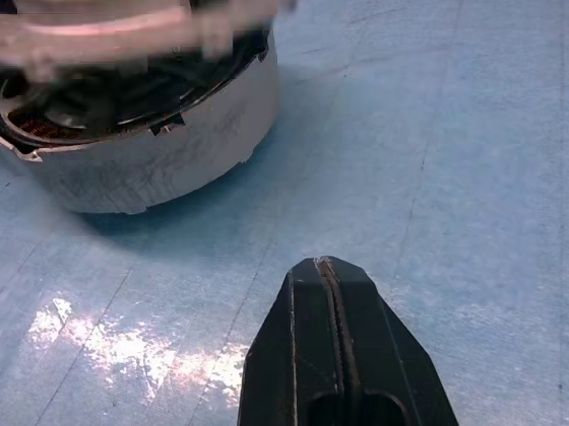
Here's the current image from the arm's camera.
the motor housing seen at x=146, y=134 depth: 10cm
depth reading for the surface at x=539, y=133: 13cm
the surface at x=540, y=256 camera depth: 10cm
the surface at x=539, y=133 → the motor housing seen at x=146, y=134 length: 12cm
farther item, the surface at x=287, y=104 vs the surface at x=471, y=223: The surface at x=287, y=104
